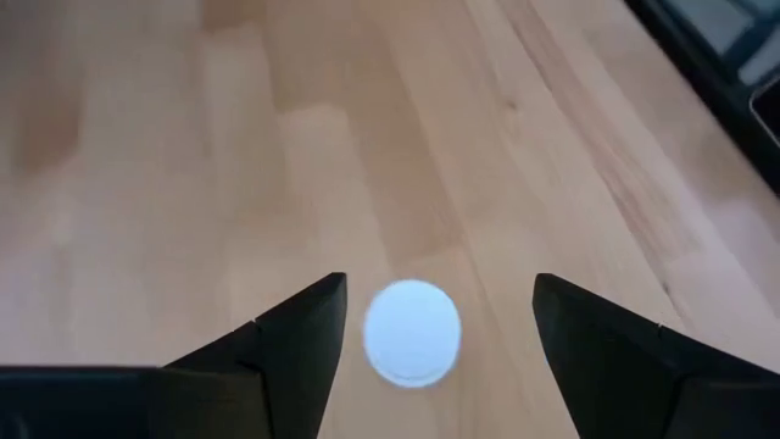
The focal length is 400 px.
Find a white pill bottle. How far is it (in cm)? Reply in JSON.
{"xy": [413, 332], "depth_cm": 14.7}
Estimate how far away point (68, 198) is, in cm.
25.9
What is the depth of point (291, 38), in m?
0.310
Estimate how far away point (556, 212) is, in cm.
23.8
